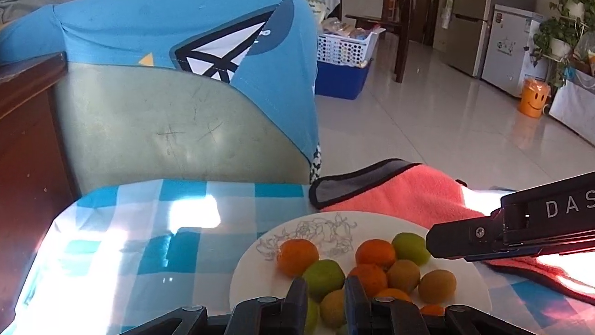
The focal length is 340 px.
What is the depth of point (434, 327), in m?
0.092
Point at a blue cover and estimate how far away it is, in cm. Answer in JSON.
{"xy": [245, 33], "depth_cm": 31.2}
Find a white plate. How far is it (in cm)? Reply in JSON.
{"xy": [337, 234], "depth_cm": 32.2}
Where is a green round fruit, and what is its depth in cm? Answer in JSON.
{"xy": [324, 275], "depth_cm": 24.7}
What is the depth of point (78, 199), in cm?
35.8
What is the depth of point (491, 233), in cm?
15.0
